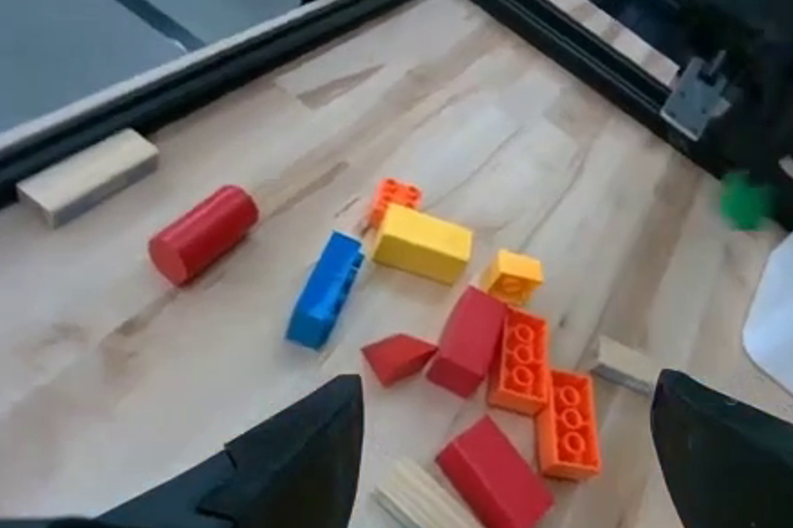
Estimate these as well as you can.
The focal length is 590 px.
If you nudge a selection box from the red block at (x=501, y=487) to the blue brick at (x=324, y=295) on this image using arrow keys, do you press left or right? left
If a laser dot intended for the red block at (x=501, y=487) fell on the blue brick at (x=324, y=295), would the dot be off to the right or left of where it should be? left
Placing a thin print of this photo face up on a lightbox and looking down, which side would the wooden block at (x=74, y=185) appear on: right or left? left
